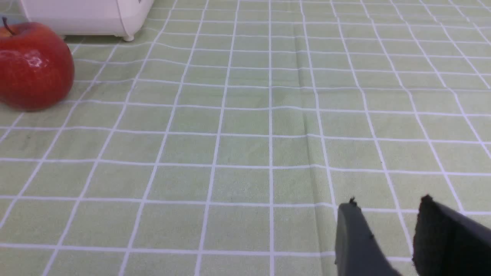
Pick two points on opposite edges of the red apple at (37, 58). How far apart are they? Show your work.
Physical size ≈ 7.9 cm
Edges: (37, 22), (37, 110)
Size in pixels = 110 − 22 = 88 px
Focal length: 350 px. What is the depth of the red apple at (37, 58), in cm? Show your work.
Distance from the camera = focal length × physical size ÷ size in pixels = 350 × 7.9 ÷ 88 = 31.4 cm
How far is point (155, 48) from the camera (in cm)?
42.5
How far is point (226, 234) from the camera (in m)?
0.240
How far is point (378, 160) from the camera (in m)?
0.294
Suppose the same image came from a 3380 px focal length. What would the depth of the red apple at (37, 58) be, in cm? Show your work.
Distance from the camera = focal length × physical size ÷ size in pixels = 3380 × 7.9 ÷ 88 = 303.4 cm
